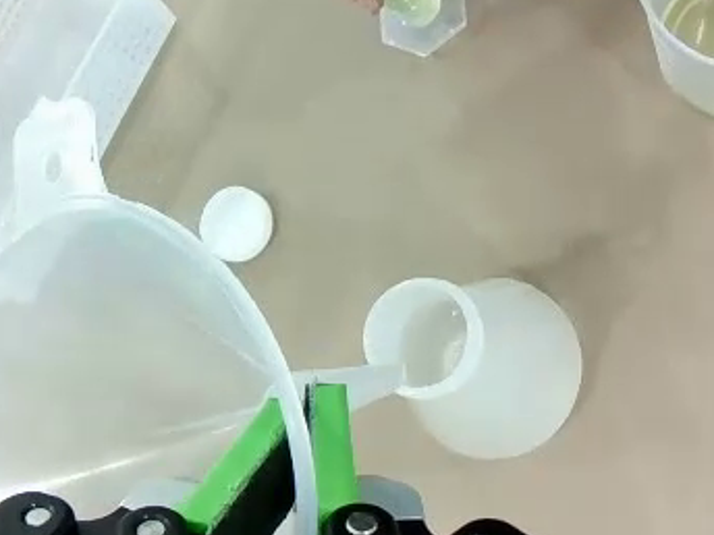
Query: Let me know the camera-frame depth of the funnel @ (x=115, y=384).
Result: 204 mm or so.
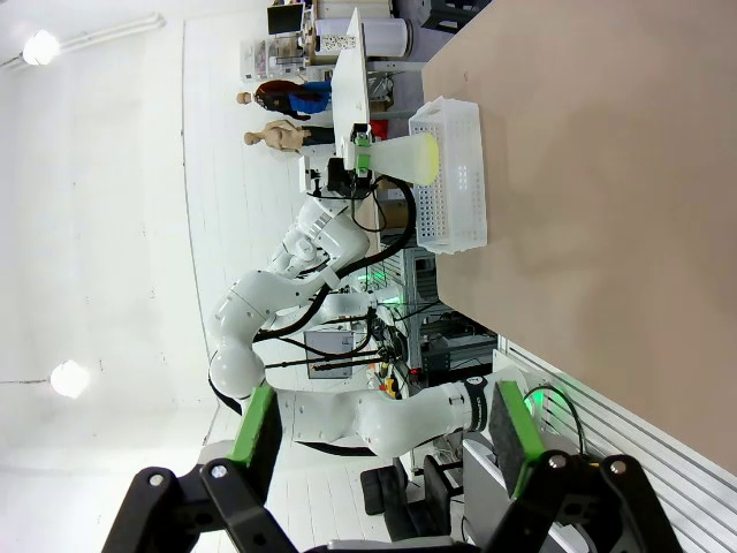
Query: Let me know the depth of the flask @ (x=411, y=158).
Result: 786 mm or so.
